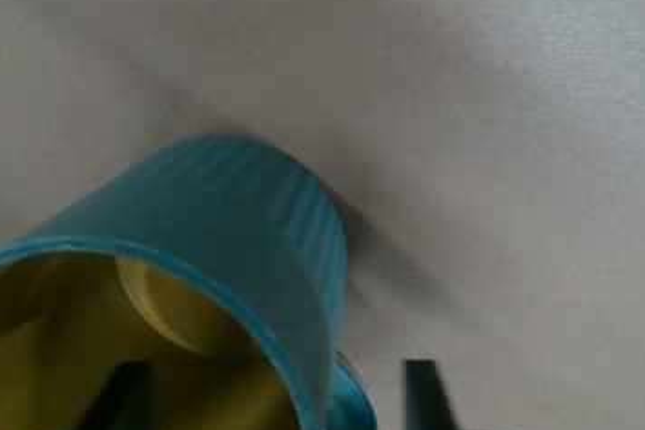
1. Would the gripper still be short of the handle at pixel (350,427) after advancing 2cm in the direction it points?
yes
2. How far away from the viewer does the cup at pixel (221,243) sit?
14.0cm
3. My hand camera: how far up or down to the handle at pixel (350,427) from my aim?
3.1cm down
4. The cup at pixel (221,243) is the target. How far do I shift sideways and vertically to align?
1.0cm to the left / 4.1cm up
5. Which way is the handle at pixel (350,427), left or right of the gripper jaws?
right
